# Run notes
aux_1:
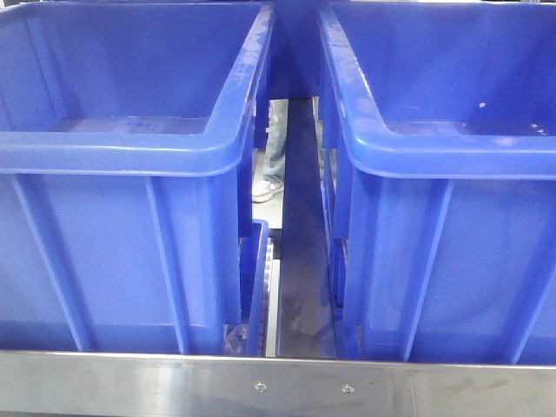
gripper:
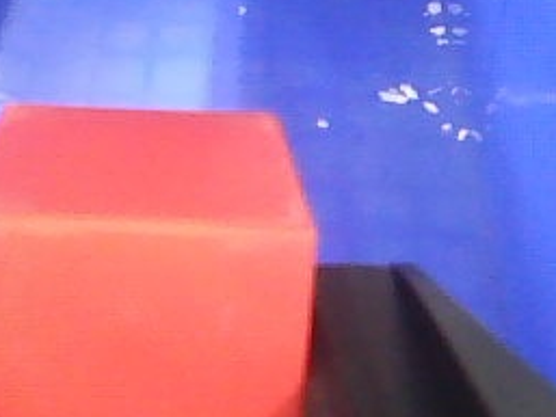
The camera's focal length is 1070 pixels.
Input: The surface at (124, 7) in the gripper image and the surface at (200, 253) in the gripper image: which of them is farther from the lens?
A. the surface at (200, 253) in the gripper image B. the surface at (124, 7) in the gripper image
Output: B
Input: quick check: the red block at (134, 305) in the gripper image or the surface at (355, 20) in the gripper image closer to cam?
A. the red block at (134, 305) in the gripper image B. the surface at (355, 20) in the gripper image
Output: A
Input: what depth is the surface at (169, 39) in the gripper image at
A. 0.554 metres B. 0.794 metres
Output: A
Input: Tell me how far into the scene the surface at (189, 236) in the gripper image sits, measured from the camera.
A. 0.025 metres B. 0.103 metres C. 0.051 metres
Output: B
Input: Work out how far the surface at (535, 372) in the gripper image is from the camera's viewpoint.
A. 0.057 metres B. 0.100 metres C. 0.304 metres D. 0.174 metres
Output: B
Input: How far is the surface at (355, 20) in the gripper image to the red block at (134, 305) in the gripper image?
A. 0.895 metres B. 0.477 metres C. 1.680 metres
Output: B
